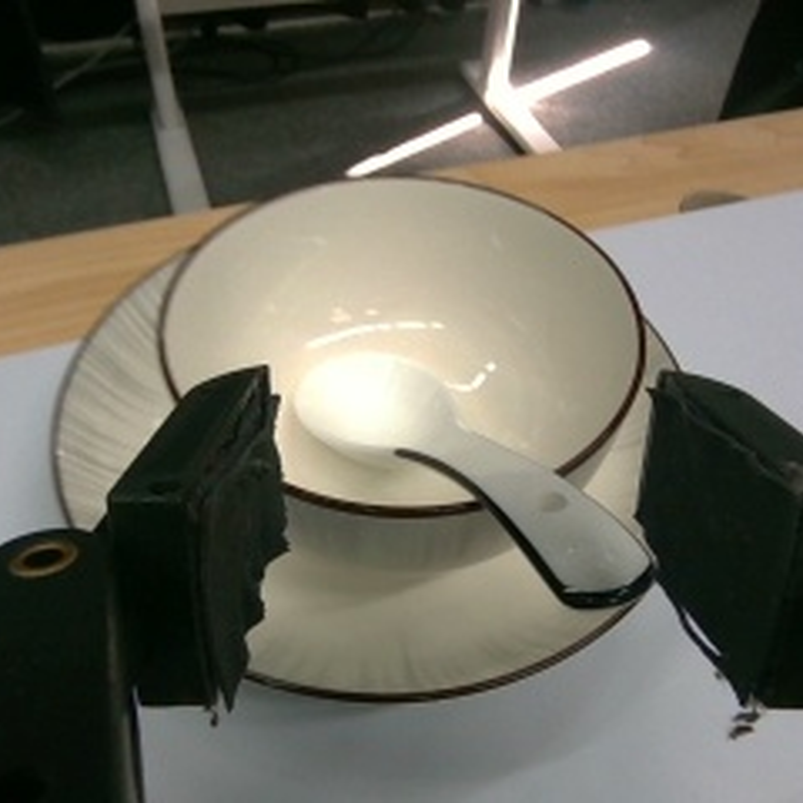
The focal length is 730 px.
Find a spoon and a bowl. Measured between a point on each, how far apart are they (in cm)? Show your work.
Spoon: pixel (376, 409), depth ≈ 20.9 cm
Bowl: pixel (416, 269), depth ≈ 21.6 cm
Offset across the image ≈ 4.3 cm
Depth offset = 21.6 − 20.9 = 0.7 cm
Straight-line distance = √(offset across the image² + depth offset²) = √(4.3² + 0.7²) = 4.4 cm
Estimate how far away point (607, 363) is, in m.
0.177
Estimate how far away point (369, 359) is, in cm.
21.9
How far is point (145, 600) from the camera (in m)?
0.072
